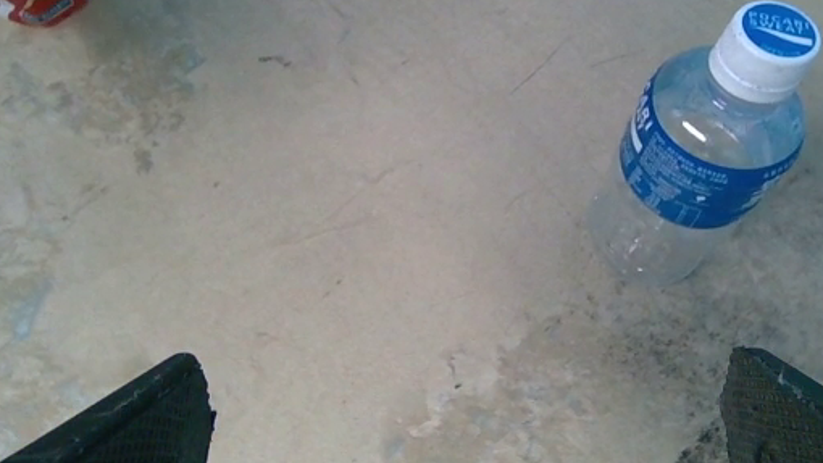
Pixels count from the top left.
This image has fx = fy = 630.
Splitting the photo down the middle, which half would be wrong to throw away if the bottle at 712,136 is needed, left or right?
Right

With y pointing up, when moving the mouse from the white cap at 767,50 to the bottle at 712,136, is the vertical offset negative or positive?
Negative

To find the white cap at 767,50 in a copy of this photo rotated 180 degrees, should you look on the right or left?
Left

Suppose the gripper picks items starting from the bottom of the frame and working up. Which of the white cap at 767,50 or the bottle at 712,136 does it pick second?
The white cap

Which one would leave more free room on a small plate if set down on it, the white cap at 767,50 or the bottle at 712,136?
The white cap

